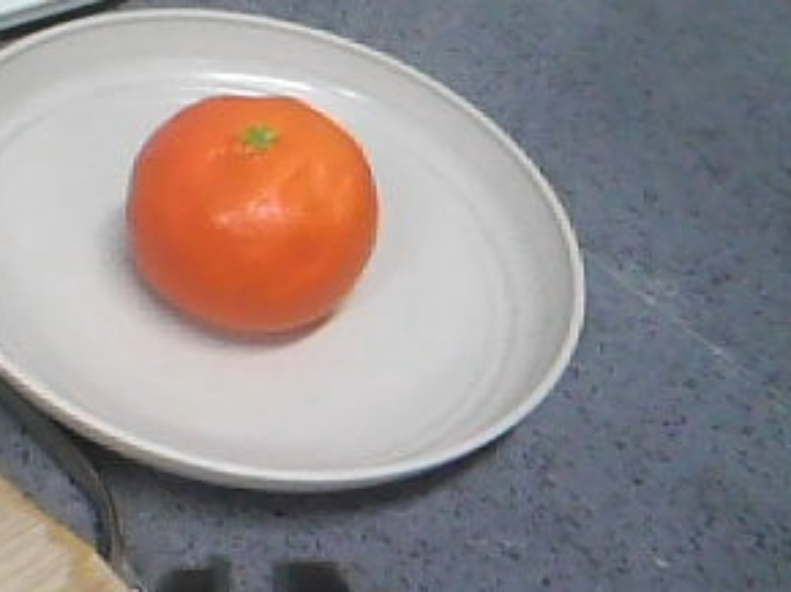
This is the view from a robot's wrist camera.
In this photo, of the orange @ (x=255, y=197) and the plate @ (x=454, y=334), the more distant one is the plate.
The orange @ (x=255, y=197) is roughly 7 cm across.
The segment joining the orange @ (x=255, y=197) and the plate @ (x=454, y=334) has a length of 9 cm.
